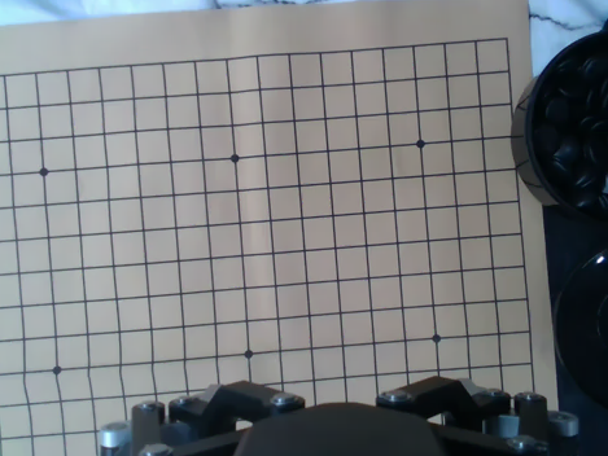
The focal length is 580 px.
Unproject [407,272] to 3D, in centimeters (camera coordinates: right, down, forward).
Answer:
(7.5, 3.3, 42.1)

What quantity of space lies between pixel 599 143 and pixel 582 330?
136mm

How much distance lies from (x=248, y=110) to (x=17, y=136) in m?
0.164

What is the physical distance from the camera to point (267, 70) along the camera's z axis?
42.4cm

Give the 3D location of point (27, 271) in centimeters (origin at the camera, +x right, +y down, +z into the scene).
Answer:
(-19.5, 3.1, 43.6)

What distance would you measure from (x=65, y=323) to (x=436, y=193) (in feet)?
0.923

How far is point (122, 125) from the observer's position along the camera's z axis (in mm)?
431

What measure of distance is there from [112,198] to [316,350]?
183 millimetres

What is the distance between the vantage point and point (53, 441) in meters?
0.436

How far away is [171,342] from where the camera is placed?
431 mm

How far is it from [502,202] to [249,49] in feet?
0.700

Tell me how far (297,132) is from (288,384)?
182 mm

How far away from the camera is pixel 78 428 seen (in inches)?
17.12

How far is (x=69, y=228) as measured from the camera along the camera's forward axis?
1.425 feet

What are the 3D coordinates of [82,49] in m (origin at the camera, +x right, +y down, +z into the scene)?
(-0.157, -0.127, 0.431)

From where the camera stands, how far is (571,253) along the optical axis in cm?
41.3

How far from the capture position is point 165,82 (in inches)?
16.86

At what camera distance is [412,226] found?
0.420 m
